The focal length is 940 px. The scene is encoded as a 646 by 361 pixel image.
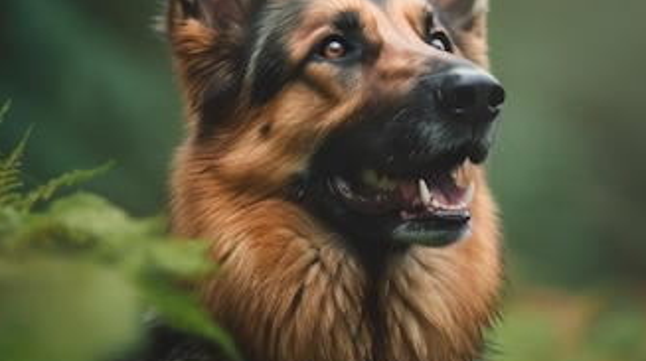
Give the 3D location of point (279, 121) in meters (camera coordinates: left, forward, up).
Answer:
(0.16, 3.49, 0.22)

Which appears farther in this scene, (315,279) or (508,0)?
(508,0)

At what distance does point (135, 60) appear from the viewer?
8.04 meters

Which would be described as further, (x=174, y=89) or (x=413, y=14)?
(x=174, y=89)

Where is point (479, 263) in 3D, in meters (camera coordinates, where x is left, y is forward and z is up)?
(-0.59, 3.50, -0.31)

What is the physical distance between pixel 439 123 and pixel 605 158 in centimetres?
928

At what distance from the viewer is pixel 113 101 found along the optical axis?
7.27 metres

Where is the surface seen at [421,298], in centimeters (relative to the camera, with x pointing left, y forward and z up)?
(-35, 334, -42)

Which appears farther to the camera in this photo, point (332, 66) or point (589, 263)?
point (589, 263)

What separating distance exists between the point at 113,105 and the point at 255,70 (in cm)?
396

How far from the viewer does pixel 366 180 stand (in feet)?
11.1

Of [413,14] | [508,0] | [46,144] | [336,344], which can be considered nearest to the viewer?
[336,344]

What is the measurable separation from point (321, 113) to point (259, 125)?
0.76 ft

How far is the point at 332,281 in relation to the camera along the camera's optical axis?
129 inches

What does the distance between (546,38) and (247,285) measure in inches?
336

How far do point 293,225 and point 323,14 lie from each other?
2.77ft

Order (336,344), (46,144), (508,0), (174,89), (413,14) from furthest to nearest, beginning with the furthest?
(508,0), (174,89), (46,144), (413,14), (336,344)

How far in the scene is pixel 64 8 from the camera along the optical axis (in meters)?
7.00

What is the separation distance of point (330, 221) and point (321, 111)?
420mm

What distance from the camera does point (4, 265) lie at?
2104 millimetres

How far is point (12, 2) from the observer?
667cm

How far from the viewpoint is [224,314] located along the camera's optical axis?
318 centimetres

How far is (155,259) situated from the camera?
2277 mm
